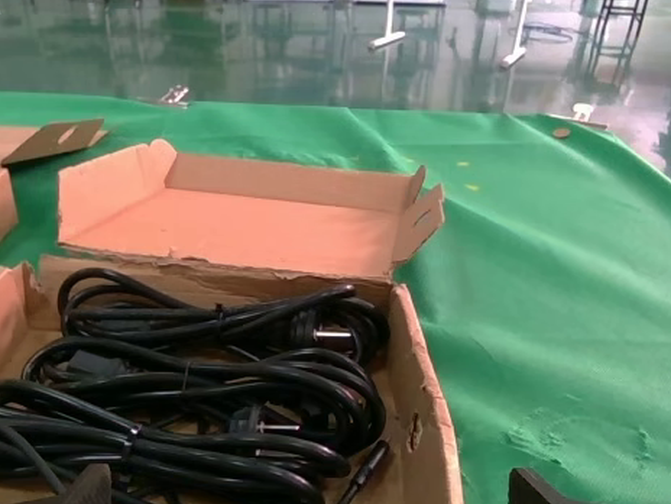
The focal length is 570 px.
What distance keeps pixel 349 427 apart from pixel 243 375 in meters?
0.058

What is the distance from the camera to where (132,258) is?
0.366m

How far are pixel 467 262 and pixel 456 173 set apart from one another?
15.3 centimetres

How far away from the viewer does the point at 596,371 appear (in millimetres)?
344

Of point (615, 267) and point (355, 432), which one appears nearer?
point (355, 432)

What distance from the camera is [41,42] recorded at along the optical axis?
3.169 meters

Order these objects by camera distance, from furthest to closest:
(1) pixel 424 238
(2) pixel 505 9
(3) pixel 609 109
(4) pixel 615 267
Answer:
(2) pixel 505 9, (3) pixel 609 109, (4) pixel 615 267, (1) pixel 424 238

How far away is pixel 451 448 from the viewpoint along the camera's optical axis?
225 millimetres

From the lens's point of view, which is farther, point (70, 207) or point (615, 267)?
point (615, 267)

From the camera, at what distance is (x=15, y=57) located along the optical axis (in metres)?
2.974

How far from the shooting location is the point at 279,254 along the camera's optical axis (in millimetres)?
420

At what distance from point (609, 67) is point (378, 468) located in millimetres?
3212

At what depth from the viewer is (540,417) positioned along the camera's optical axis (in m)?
0.312

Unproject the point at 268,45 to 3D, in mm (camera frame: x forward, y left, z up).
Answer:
(3169, 382, 1164)

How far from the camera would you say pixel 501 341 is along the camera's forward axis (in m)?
0.362

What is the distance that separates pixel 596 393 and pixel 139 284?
27.4 centimetres

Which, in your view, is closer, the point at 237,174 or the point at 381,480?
the point at 381,480

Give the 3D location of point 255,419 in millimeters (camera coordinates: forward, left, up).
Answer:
(265, 38, -79)

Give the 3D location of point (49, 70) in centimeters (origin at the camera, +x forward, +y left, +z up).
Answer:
(282.5, 148.7, 94.6)

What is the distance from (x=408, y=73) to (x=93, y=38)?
6.215 ft

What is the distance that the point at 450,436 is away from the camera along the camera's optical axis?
23.0cm

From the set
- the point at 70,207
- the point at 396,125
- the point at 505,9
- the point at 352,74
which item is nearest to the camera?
the point at 70,207

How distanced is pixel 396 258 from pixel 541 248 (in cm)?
14.1
